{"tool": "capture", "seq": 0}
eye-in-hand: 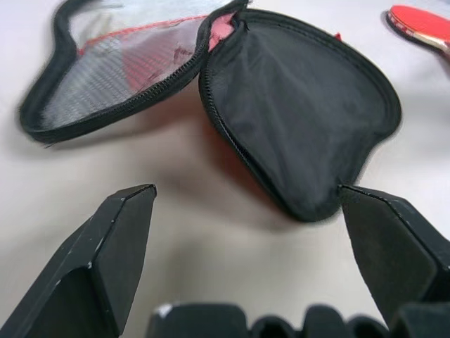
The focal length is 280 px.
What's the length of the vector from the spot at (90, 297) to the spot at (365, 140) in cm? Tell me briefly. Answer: Roughly 19.2 centimeters in a straight line.
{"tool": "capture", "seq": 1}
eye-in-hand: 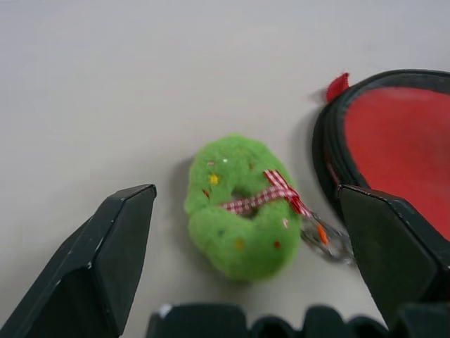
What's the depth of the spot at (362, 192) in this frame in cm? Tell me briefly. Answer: Estimated at 8.9 centimeters.
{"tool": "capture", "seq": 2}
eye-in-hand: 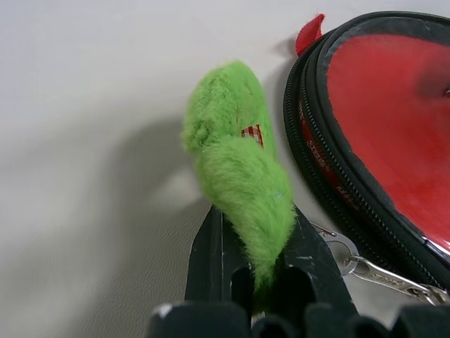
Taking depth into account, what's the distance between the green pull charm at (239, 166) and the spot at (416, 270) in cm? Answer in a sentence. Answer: I'd say 7.2 centimeters.
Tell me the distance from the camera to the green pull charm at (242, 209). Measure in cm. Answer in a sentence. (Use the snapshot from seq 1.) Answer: It's about 13.3 centimeters away.
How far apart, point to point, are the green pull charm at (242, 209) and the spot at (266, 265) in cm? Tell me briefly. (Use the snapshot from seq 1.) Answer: Roughly 3.0 centimeters.
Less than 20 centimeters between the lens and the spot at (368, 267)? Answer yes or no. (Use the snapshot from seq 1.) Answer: Yes
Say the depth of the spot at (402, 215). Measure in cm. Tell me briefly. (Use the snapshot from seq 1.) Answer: Somewhere near 7.1 centimeters.
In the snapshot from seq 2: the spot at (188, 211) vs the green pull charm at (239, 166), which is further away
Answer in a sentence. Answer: The spot at (188, 211) is more distant.
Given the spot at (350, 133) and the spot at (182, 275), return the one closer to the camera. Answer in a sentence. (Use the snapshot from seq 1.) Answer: The spot at (182, 275) is the nearer one.
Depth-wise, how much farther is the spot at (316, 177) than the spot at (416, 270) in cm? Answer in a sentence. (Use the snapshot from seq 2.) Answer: My estimate is 2.7 centimeters.
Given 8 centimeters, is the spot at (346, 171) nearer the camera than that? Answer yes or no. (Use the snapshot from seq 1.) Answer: No
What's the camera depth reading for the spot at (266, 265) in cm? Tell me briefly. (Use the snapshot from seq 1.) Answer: Close to 11.3 centimeters.
